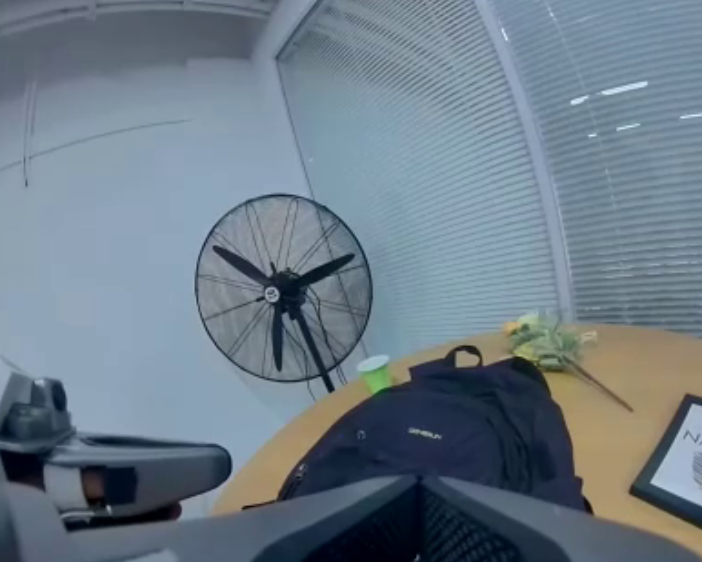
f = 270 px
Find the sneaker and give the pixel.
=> Not in this picture
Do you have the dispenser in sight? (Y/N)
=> N
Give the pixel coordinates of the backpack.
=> (453, 422)
